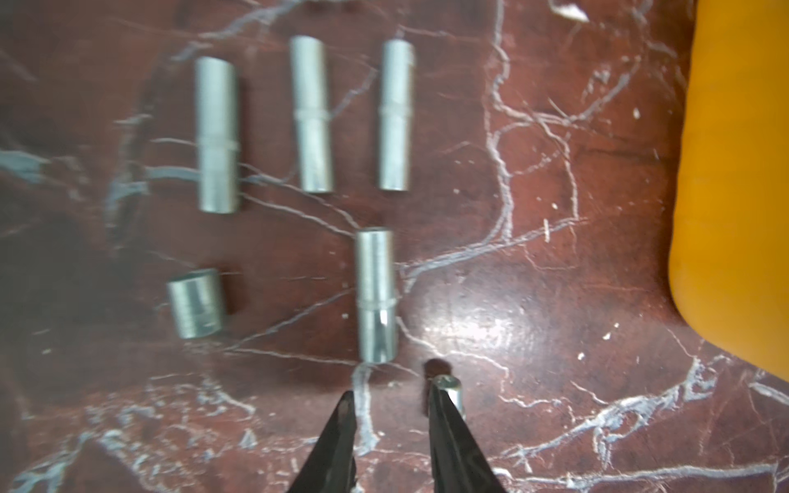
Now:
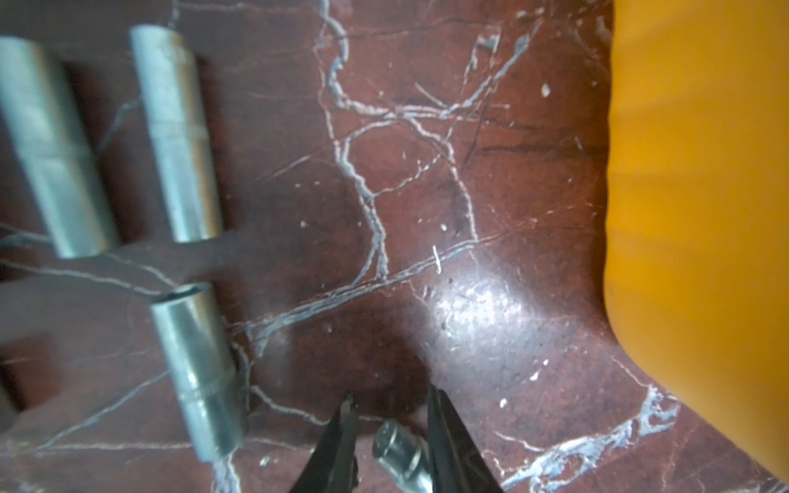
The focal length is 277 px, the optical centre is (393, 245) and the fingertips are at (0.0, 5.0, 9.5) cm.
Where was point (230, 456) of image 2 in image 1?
[368, 376]
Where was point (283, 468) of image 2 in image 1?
[405, 391]
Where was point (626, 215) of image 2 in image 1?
[697, 203]
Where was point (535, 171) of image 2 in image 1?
[623, 171]
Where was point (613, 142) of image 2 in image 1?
[684, 154]
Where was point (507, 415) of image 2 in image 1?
[582, 368]
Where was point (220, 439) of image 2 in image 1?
[377, 349]
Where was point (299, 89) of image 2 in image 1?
[470, 93]
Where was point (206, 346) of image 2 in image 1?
[386, 272]
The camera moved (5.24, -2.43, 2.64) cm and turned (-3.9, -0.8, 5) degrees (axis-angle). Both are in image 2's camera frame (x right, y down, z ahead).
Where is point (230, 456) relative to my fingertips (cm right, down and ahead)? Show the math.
In image 1: (368, 376)
Lens distortion: small
With the camera's turn undone = (368, 376) rotated by (3.9, 0.8, -5) degrees = (383, 355)
Shift in x = 383 - 230 = 153 px
Pixels from centre = 383 - 393 = -10 px
Depth = (focal length · move right - pixels from centre · move ahead) / shift = (277 · 5.24 - (-10) · 2.64) / 153 = (1451.48 - (-26.4)) / 153 = 1477.88 / 153 = 9.7 cm
Right of the camera ≈ -5.7 cm
Down from the camera ≈ 6.9 cm
Offset = (right, down, depth) - fingertips = (-5.7, 6.9, 9.7) - (0.0, 5.0, 9.5) = (-5.7, 1.9, 0.2) cm
Between the fingers? no
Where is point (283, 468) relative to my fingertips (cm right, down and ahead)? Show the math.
In image 1: (405, 391)
Lens distortion: small
With the camera's turn undone = (405, 391) rotated by (3.9, 0.8, -5) degrees = (420, 366)
Shift in x = 420 - 283 = 137 px
Pixels from centre = 420 - 393 = 27 px
Depth = (focal length · move right - pixels from centre · move ahead) / shift = (277 · 5.24 - 27 · 2.64) / 137 = (1451.48 - 71.28) / 137 = 1380.2 / 137 = 10.1 cm
Right of the camera ≈ -4.0 cm
Down from the camera ≈ 7.7 cm
Offset = (right, down, depth) - fingertips = (-4.0, 7.7, 10.1) - (0.0, 5.0, 9.5) = (-4.0, 2.7, 0.6) cm
Between the fingers? no
